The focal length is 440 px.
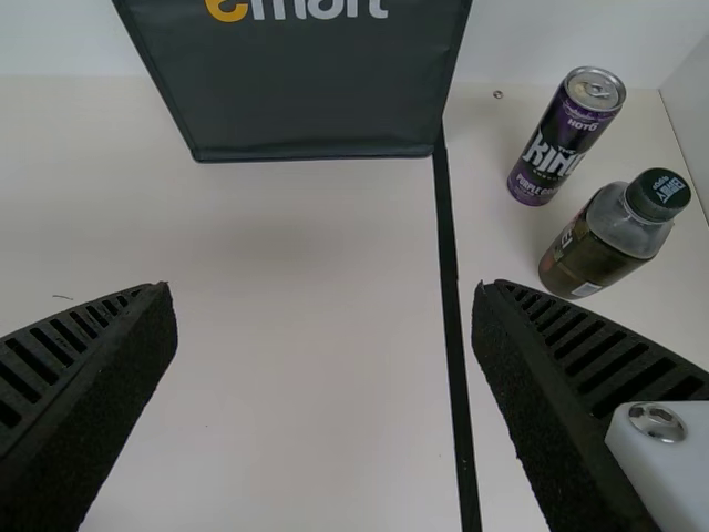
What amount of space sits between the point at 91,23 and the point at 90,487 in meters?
0.615

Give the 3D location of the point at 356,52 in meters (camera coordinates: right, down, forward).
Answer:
(0.001, -0.196, 0.400)

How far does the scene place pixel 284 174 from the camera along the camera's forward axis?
52.2cm

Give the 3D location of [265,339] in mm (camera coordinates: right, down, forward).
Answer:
(-90, 75, 439)

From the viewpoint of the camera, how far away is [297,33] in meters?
0.379

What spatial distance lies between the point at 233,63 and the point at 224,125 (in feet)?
0.280

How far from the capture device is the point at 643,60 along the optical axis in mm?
559

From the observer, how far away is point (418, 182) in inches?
20.53

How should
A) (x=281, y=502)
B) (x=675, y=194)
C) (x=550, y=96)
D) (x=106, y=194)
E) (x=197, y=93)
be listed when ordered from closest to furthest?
1. (x=675, y=194)
2. (x=281, y=502)
3. (x=197, y=93)
4. (x=106, y=194)
5. (x=550, y=96)

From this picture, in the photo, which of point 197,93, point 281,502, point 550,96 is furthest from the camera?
point 550,96

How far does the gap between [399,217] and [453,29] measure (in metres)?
0.198

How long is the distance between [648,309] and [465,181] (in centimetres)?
24.3

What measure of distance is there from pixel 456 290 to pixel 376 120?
207 mm

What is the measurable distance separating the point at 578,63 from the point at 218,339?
1.846 ft

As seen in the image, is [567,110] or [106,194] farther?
[106,194]

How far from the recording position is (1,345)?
0.264 ft

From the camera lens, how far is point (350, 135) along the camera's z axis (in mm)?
502

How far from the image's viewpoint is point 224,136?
492mm

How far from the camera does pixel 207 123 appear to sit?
0.471 m

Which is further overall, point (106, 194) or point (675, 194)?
point (106, 194)

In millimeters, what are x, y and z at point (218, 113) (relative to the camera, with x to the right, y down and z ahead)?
(-145, -161, 460)

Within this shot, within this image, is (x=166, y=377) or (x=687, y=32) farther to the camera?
(x=687, y=32)

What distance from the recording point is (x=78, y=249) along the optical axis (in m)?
0.476
